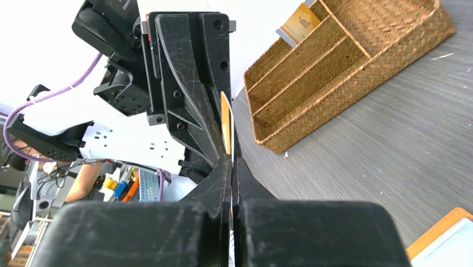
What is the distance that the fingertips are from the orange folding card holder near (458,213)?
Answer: 0.279 meters
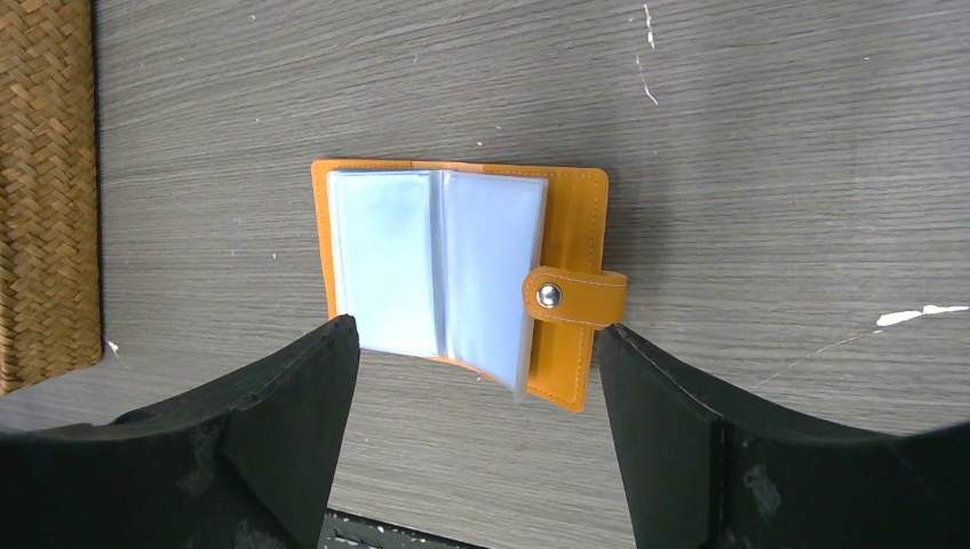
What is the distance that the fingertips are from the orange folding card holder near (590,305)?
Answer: 0.058 meters
